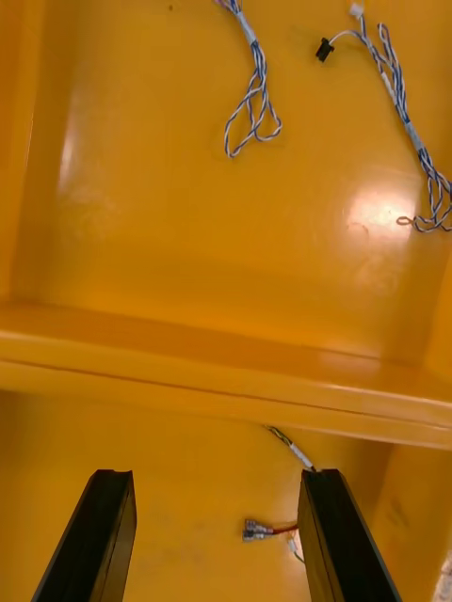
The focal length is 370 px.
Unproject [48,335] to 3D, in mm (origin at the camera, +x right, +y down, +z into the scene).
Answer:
(-90, 18, 196)

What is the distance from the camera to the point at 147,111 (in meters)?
0.239

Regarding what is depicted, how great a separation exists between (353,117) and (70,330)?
9.03 inches

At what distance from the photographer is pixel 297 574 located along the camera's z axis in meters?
0.294

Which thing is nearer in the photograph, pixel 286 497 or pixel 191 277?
pixel 191 277

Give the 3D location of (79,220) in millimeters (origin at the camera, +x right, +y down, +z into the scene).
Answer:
(-92, -53, 245)

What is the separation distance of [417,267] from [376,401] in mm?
115

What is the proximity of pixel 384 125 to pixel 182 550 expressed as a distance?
13.58 inches

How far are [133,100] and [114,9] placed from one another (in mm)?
55

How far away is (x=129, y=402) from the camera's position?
0.651 ft

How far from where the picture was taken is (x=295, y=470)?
28.2 centimetres

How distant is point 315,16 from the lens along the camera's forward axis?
23.9 cm

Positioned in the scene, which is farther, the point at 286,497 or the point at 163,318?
the point at 286,497

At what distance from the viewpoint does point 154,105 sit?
0.785ft

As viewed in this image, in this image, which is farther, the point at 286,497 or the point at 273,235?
the point at 286,497

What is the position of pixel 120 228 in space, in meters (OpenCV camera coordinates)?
(-0.065, -0.049, 0.248)

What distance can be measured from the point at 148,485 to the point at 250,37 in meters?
0.315

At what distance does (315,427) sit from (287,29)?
9.87 inches

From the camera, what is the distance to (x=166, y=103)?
0.240 metres

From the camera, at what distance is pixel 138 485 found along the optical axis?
0.273m

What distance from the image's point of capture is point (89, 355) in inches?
7.62
